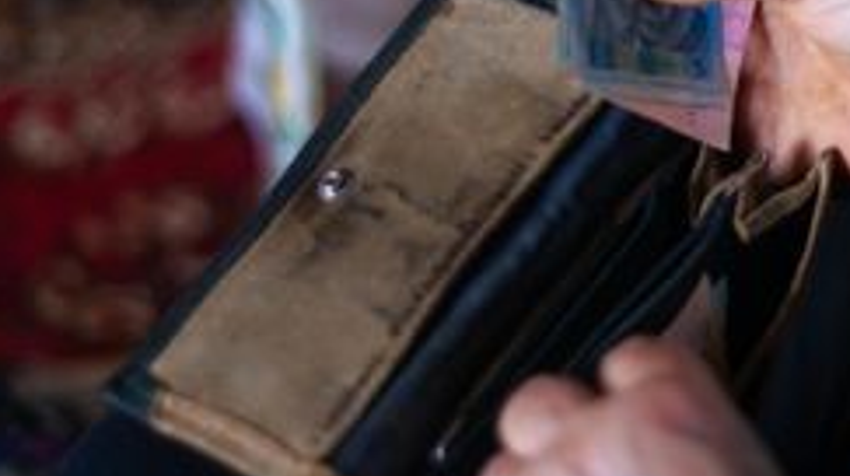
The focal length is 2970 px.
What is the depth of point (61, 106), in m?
1.68
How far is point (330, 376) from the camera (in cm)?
91.7
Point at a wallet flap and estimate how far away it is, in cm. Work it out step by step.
Pixel: (376, 218)
Opposite edges: (222, 411), (547, 1)
Size in the image = √((547 - 222)² + (411 - 1)²) = 523 px
Actual size ≈ 16.9 cm
Distance from the camera = focal length × actual size / size in the image = 2970 × 16.9 / 523 = 96.0 cm
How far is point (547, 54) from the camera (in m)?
1.00
